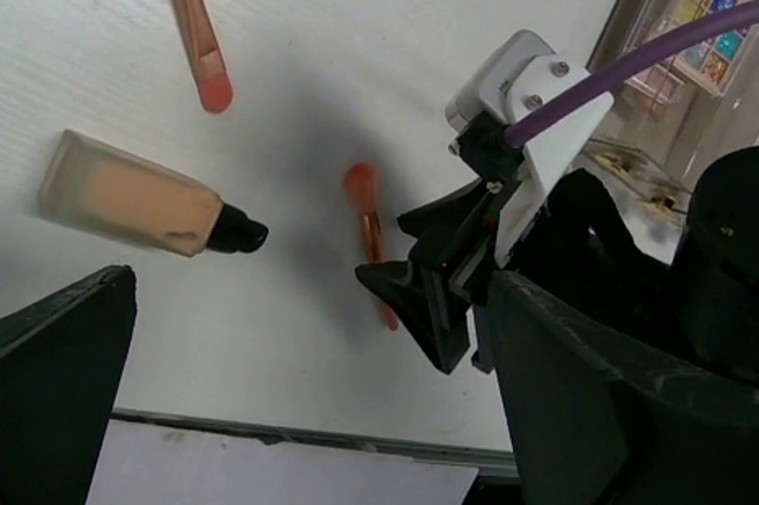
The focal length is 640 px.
Compute the distance from the fingertips to the tan foundation bottle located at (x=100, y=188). Answer: about 13.7cm
Along the gripper's pointing direction, would the pink-orange brush located at (x=193, y=17) lie beyond a 7cm advance? Answer: yes
To grab the pink-orange brush located at (x=193, y=17), do I steer left or right? Answer: left
